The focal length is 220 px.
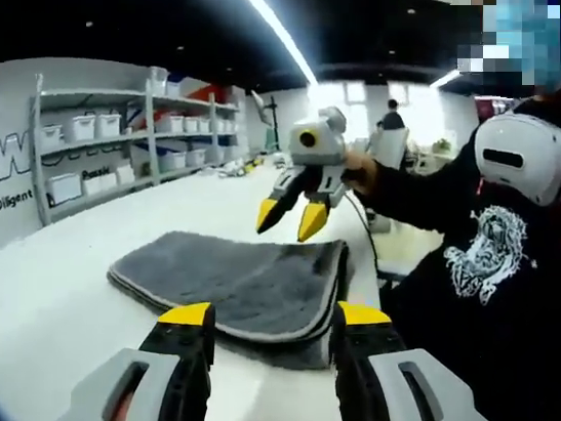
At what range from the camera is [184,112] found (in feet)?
11.16

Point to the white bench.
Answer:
(62, 302)

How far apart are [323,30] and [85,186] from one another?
13.417 ft

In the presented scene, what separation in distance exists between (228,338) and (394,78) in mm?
6207

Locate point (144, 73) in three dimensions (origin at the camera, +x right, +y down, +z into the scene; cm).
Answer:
(-183.0, -188.2, 208.7)

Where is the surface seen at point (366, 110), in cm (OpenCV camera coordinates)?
(233.2, -267.4, 507.1)

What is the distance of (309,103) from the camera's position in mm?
5413

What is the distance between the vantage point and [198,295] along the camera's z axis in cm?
22.3

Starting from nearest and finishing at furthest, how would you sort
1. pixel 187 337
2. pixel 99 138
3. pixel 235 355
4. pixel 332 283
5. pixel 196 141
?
pixel 187 337 < pixel 235 355 < pixel 332 283 < pixel 99 138 < pixel 196 141

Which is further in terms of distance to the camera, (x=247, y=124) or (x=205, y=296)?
(x=247, y=124)

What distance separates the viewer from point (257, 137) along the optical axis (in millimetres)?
5551

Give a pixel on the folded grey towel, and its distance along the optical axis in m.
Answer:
(246, 287), 0.239 m

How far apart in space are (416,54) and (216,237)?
5024mm

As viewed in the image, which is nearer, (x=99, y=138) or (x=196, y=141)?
(x=99, y=138)

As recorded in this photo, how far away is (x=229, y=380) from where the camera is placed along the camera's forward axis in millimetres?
133

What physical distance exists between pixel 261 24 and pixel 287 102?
126.75 inches

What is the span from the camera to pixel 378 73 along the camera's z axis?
4.18 m

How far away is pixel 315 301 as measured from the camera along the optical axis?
19.7cm

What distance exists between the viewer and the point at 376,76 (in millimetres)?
4365
